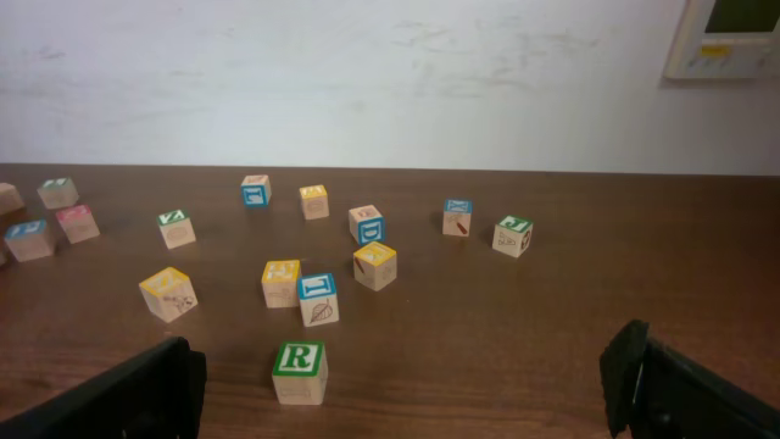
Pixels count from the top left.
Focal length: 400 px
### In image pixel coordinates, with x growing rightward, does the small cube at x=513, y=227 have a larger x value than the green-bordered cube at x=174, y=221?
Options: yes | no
yes

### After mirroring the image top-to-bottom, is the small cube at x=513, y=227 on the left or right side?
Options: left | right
right

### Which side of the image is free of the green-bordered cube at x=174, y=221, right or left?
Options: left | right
right

